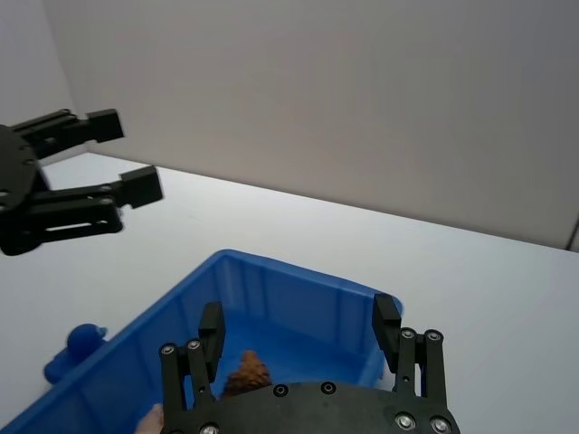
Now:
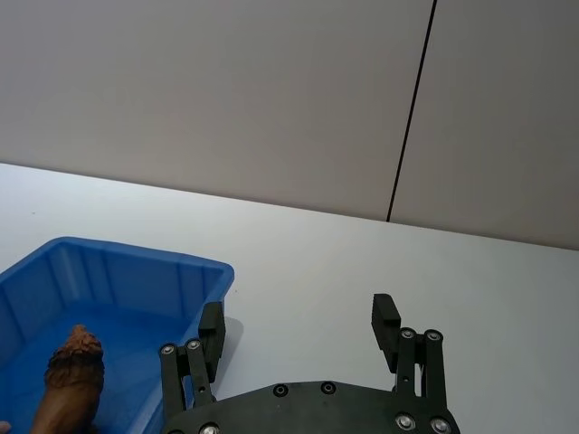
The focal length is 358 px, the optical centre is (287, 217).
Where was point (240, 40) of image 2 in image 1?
[400, 41]
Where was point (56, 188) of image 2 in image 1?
[208, 193]
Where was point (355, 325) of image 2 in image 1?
[544, 386]
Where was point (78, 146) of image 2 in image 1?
[227, 153]
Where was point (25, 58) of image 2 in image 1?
[191, 74]
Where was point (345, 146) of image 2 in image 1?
[520, 157]
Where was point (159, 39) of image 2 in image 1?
[313, 47]
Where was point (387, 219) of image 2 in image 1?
[567, 247]
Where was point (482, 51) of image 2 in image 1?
out of view
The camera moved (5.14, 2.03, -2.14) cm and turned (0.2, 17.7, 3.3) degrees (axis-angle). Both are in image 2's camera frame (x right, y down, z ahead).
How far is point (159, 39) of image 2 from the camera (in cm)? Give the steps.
Match in image 1: (313, 47)
Lens distortion: small
Without the rotation = (313, 47) rotated by (-0.2, -17.7, -3.3) degrees = (191, 45)
Disparity in x = 191 - 159 = 32 px
Pixels from centre = 191 - 287 = -96 px
Depth = (focal length · move right - pixels from centre · move ahead) / disparity = (358 · 5.14 - (-96) · (-2.14)) / 32 = (1840.12 - 205.44) / 32 = 1634.68 / 32 = 51.1 cm
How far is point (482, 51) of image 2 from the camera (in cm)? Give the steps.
Match in image 1: out of view, so can't triangulate
Depth ≈ 43.0 cm
